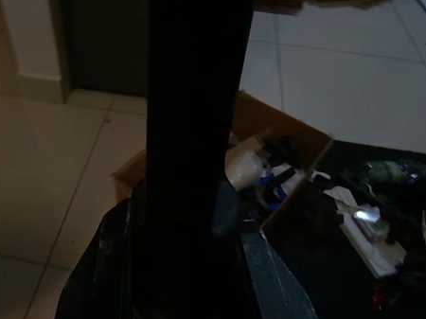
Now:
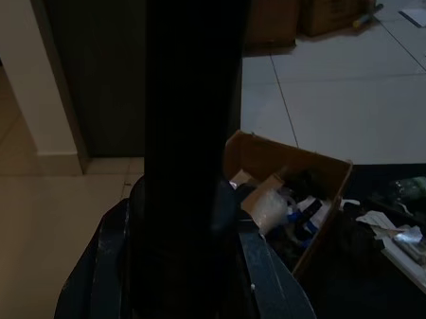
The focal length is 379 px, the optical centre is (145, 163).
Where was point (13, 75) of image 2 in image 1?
out of view
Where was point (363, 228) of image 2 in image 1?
[328, 201]
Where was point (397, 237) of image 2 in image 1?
[356, 214]
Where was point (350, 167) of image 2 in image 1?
[330, 141]
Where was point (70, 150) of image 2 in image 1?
[54, 75]
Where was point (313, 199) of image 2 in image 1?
[288, 166]
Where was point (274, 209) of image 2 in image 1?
[249, 170]
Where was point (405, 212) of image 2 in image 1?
[369, 192]
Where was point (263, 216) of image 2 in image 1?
[238, 174]
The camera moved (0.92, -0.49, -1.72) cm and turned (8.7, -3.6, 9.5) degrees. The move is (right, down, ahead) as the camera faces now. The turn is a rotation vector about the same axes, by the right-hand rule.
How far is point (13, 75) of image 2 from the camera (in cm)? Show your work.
Same point in image 1: out of view, so can't triangulate
Depth ≈ 102.9 cm
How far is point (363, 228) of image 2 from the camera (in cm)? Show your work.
Same point in image 1: (328, 201)
Lens distortion: small
With the camera's turn undone = (328, 201) rotated by (-8.7, 3.6, -9.5) degrees = (372, 228)
Disparity in x = 372 − 363 = 9 px, too small to triangulate
Depth ≈ 86.3 cm
